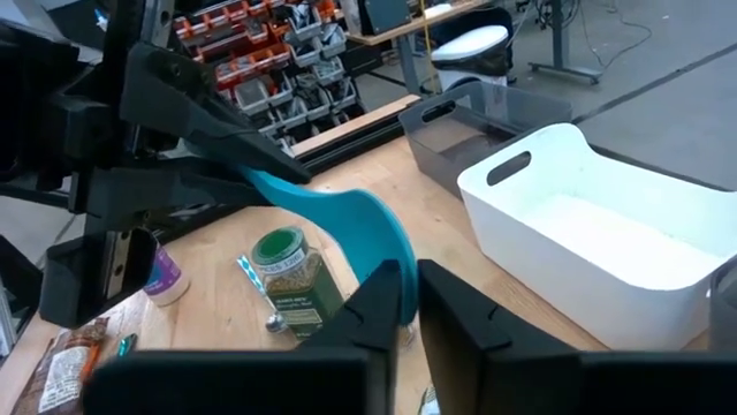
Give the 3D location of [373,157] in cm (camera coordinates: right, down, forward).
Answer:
(0.5, -8.9, 63.0)

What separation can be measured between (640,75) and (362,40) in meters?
1.871

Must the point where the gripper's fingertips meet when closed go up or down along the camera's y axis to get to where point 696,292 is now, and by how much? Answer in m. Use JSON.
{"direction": "down", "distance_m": 0.026}

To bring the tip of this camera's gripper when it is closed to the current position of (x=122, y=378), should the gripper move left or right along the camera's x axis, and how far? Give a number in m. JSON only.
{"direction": "left", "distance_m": 0.034}

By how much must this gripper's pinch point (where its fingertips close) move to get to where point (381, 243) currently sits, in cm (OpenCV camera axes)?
(-0.7, -0.8, 0.4)

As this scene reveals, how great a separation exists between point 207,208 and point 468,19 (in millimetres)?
2182

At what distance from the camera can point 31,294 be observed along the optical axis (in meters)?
0.559

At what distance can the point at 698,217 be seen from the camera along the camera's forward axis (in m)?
0.287

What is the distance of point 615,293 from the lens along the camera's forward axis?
0.219 metres

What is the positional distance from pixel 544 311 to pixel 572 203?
143mm

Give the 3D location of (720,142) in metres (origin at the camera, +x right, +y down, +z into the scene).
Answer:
(1.605, -0.310, 1.696)

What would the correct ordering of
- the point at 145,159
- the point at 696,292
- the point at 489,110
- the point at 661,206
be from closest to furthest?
the point at 145,159
the point at 696,292
the point at 661,206
the point at 489,110

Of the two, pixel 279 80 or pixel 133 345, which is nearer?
pixel 133 345

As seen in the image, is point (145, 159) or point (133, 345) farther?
point (133, 345)

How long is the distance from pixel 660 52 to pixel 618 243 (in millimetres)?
3161

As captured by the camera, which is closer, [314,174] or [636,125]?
[314,174]

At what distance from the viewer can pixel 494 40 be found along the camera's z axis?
1.956 m

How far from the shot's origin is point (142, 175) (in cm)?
15.1

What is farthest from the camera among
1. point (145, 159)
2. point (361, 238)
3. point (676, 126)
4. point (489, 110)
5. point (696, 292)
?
point (676, 126)

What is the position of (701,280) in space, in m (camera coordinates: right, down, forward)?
(0.175, 0.037, 0.195)

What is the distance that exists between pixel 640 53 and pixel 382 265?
11.464 feet

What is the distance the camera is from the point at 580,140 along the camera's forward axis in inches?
14.20

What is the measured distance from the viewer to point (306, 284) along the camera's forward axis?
11.66 inches

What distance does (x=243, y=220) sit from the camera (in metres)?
0.582

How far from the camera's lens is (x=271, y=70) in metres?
2.066

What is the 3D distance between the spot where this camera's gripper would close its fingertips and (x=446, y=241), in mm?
303
